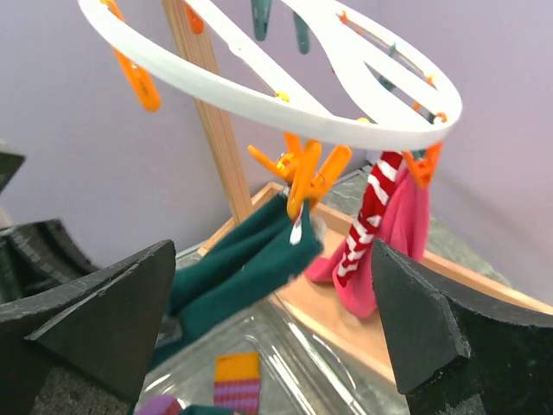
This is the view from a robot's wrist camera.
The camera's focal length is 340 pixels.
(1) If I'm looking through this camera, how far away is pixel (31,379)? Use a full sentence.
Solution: Relative to the camera, pixel (31,379) sits at a depth of 66 millimeters.
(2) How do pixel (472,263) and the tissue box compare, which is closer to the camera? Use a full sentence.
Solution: I'd need a view that shows the tissue box, and this one doesn't.
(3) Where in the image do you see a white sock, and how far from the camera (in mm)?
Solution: I'd need a view that shows the white sock, and this one doesn't.
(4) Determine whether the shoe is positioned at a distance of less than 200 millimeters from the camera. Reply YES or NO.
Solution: The camera can't see the shoe from here.
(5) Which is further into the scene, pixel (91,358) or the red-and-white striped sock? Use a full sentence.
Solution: Out of pixel (91,358) and the red-and-white striped sock, the one further from the camera is the red-and-white striped sock.
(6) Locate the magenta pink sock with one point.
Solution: (406,225)
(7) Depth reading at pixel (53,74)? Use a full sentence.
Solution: Pixel (53,74) is at a depth of 460 millimeters.
